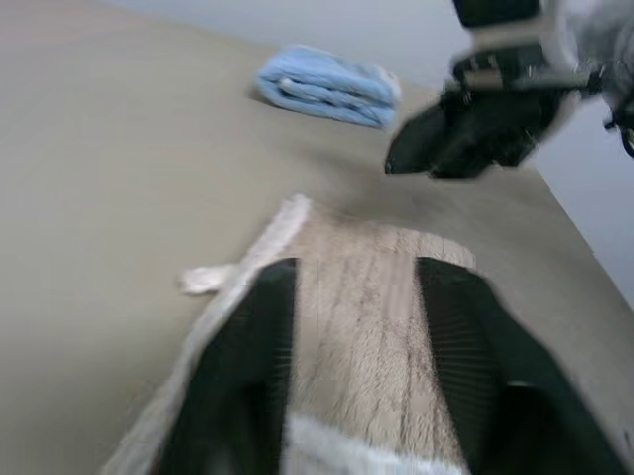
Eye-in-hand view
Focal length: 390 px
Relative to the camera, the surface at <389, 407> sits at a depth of 141 millimetres.
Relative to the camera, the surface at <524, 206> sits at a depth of 344 millimetres.
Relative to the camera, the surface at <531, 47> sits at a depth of 201 millimetres.
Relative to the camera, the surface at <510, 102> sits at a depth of 202 millimetres.
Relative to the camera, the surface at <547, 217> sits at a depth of 337 millimetres.
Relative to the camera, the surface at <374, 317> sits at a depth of 177 millimetres.
